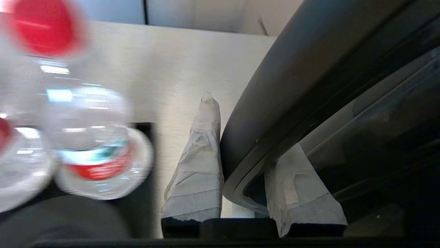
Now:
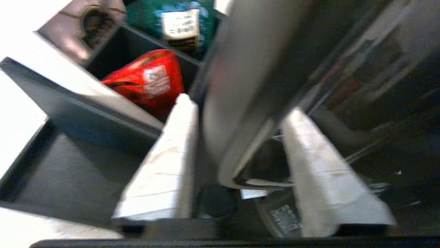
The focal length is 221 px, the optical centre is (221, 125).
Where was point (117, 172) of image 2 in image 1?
out of view
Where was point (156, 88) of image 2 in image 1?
out of view
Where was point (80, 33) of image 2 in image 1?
out of view
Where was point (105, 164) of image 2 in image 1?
out of view
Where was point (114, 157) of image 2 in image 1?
out of view
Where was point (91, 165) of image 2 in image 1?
out of view
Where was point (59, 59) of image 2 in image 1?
out of view
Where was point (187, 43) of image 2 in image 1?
out of view
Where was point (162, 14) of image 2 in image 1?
out of view
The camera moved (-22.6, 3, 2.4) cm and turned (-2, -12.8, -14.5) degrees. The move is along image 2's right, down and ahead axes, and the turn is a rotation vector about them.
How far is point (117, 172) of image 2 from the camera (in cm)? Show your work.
Same point in image 1: out of view, so can't triangulate
Depth ≈ 20.1 cm
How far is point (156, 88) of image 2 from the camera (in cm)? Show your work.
Same point in image 1: out of view, so can't triangulate
Depth ≈ 20.6 cm
